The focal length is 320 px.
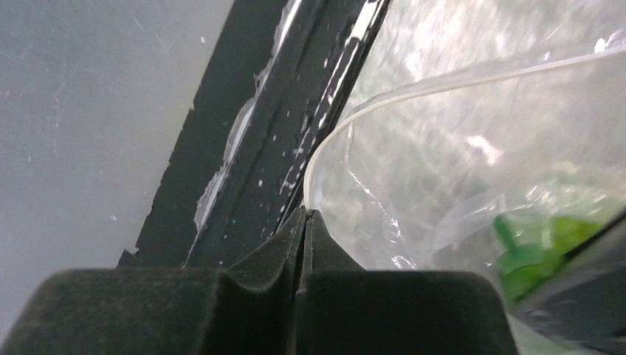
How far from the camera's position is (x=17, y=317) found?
316 millimetres

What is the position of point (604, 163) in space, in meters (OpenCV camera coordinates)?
(0.228, -0.010, 0.252)

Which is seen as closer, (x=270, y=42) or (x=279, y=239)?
(x=279, y=239)

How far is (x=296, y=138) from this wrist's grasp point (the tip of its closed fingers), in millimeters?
141

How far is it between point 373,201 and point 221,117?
0.501ft

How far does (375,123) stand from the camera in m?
0.27

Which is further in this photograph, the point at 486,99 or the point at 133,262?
the point at 133,262

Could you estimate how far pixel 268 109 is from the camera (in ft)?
0.92

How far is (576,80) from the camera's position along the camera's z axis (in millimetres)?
253

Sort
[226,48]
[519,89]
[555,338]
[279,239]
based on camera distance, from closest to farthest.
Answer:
1. [279,239]
2. [555,338]
3. [519,89]
4. [226,48]

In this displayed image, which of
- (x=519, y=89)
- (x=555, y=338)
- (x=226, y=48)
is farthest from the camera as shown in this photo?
(x=226, y=48)

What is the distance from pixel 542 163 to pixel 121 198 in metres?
0.37

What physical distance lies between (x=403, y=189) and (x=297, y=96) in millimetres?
121

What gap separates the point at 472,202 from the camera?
26.6 cm

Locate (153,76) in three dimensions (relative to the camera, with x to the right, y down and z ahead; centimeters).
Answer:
(-15.1, -9.1, 29.2)

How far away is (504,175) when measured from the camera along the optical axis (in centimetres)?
26.2

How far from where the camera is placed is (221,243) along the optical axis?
29.0 centimetres

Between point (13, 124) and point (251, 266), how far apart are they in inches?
14.63

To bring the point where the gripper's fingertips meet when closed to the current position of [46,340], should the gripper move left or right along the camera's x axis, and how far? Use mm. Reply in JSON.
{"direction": "left", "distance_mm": 19}

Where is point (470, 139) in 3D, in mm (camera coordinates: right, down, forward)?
(126, -30, 264)

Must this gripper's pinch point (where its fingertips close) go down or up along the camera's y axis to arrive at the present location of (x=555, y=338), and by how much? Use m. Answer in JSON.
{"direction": "down", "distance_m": 0.047}

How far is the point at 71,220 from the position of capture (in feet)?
1.00

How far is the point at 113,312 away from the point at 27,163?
1.269 ft

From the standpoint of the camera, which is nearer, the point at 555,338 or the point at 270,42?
the point at 555,338

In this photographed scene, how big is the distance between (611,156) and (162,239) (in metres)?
0.39

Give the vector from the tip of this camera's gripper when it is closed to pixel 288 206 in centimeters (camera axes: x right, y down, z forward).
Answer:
(-2.1, 0.8, 13.3)

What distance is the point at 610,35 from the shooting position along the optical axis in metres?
0.25
